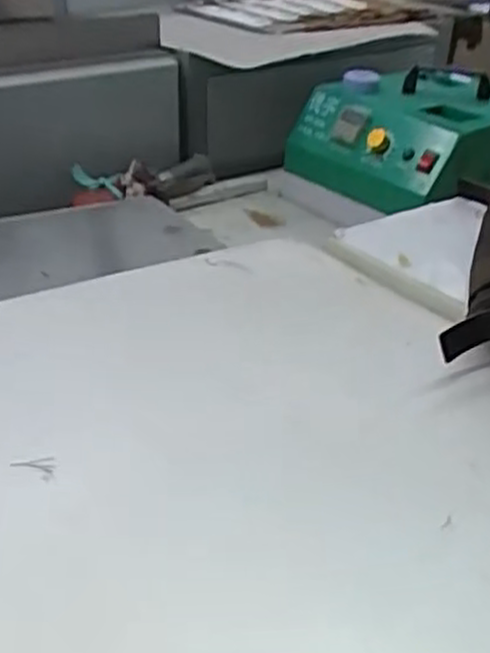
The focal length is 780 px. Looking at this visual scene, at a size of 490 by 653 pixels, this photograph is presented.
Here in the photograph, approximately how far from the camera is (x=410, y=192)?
119.5 cm

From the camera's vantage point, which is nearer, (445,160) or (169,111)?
(445,160)

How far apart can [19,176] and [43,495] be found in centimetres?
76.8

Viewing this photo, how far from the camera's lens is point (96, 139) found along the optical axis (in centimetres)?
134.9

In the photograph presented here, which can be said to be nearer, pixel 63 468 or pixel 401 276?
pixel 63 468

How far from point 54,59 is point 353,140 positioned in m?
0.477

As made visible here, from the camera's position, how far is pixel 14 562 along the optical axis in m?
0.446

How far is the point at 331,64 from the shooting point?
4.729 ft

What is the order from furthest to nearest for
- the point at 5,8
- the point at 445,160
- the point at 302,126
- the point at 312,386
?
the point at 5,8, the point at 302,126, the point at 445,160, the point at 312,386

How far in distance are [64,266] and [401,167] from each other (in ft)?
1.953

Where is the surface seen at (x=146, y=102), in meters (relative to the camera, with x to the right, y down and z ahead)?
(-0.161, -0.361, 1.316)

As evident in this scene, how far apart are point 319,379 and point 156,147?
2.877 ft

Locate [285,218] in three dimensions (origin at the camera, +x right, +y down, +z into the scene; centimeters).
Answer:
(6.6, -17.6, 132.2)

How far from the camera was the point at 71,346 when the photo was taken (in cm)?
61.7

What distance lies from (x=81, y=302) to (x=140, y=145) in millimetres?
762

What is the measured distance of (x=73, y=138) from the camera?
133.4 cm

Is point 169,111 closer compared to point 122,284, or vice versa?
point 122,284

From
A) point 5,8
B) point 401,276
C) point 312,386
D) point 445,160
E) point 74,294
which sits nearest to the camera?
point 312,386

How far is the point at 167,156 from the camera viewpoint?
1.421m

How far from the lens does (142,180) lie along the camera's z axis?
4.020 ft

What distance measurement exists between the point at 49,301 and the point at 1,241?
0.207 meters

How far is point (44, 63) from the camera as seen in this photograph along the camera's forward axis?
1.238 meters

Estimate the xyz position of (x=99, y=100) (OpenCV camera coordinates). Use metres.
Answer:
(-0.234, -0.358, 1.291)
